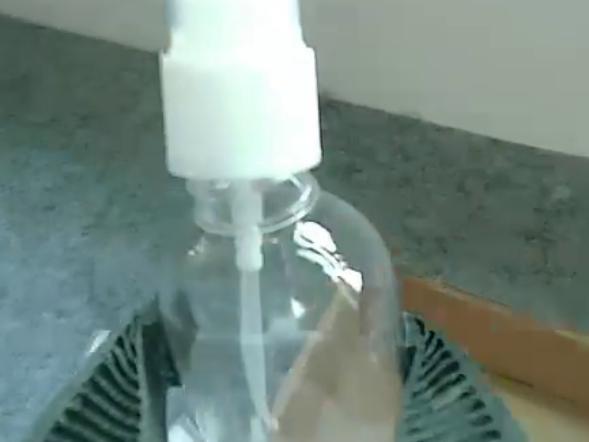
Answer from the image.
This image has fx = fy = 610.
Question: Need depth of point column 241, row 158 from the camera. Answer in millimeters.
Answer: Point column 241, row 158 sits about 86mm away.

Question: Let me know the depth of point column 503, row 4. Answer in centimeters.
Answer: Roughly 31.5cm.

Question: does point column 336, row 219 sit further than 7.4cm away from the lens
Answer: Yes

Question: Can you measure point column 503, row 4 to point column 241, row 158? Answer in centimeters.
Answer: Around 27.7cm.

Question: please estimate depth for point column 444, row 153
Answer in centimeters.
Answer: About 36.2cm.

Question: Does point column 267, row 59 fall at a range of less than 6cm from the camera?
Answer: No

